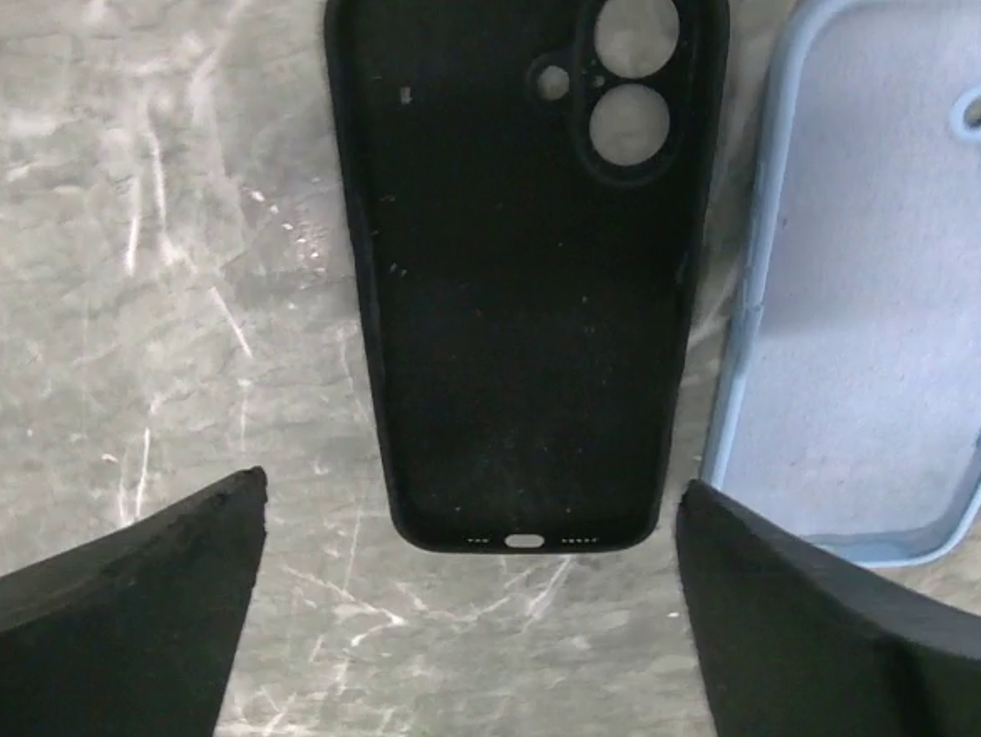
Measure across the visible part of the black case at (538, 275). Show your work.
Actual size ≈ 8.0 cm
Edge pixels: (357, 275), (695, 275)
Size in the image = 695 - 357 = 338 px
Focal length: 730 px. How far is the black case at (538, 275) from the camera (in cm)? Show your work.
Distance = focal length * actual size / size in the image = 730 * 8.0 / 338 = 17.3 cm
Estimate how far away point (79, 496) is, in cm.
21.6
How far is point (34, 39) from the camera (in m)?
0.144
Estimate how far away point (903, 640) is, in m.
0.069
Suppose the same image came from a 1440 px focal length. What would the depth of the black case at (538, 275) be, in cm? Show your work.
Distance = focal length * actual size / size in the image = 1440 * 8.0 / 338 = 34.1 cm
